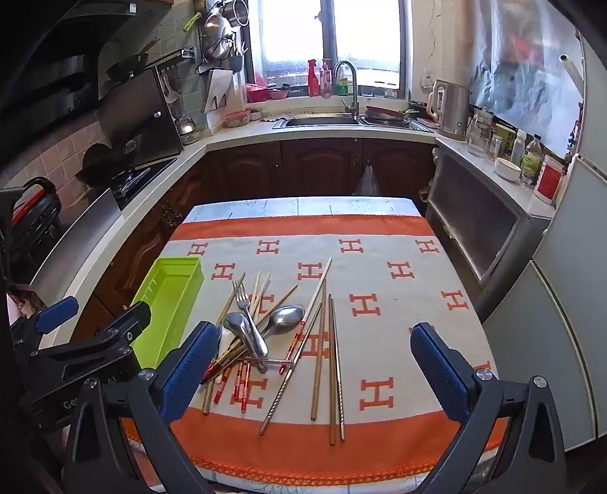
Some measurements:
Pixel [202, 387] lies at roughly 27.5 centimeters from the camera.
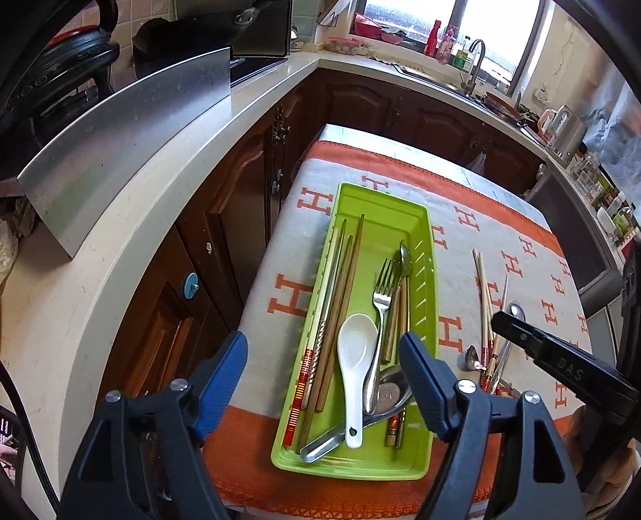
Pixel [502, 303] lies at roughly 28.3 centimeters from the camera.
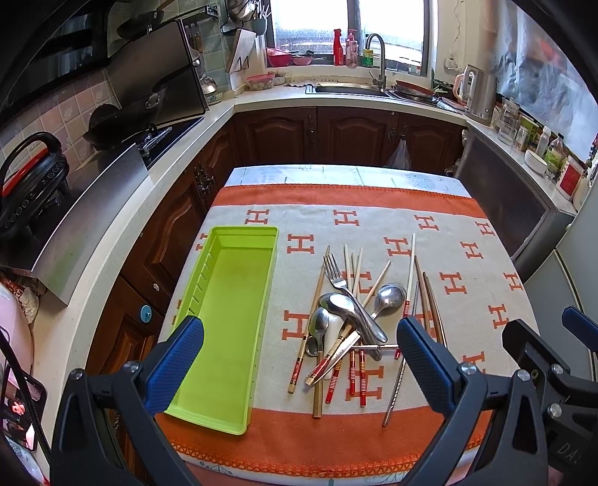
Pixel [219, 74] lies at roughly 80.6 centimeters from the camera.
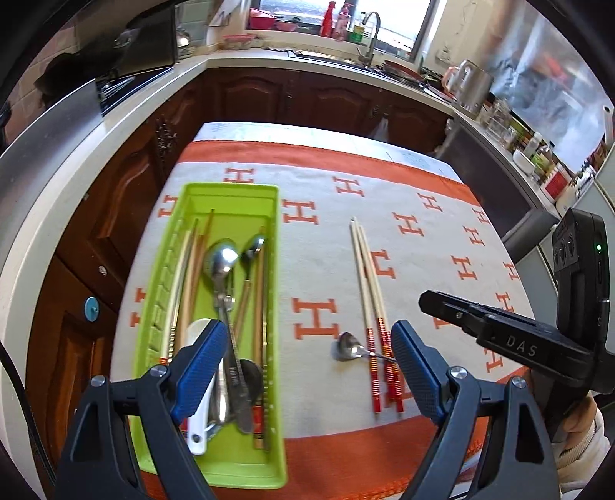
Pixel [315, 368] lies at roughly 20.8 centimeters from the camera.
